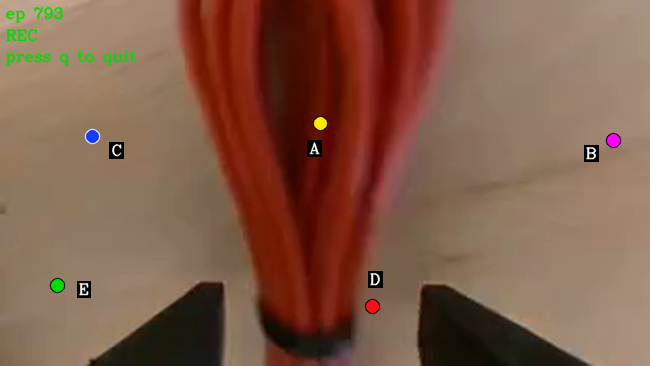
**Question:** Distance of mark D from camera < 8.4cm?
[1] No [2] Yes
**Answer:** 1

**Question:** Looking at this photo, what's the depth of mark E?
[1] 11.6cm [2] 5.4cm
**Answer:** 1

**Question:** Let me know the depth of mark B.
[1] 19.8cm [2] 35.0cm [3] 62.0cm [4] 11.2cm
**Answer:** 4

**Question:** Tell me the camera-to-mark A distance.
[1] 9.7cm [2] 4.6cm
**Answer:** 1

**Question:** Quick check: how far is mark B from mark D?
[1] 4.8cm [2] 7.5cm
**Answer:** 1

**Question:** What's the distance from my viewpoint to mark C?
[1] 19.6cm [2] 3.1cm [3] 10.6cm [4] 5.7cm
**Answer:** 3

